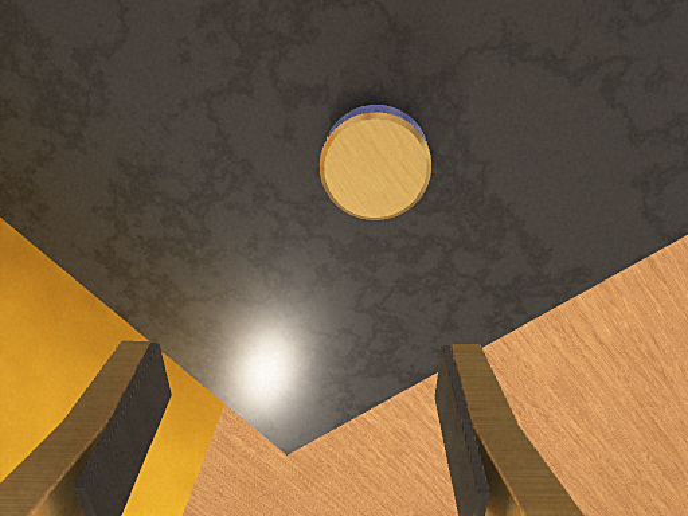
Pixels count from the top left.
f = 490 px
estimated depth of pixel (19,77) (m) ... 0.39
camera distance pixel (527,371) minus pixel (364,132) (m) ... 1.17
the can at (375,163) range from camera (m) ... 0.37
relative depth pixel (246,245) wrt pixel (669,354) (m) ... -1.02
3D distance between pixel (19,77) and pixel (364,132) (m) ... 0.28
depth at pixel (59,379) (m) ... 0.63
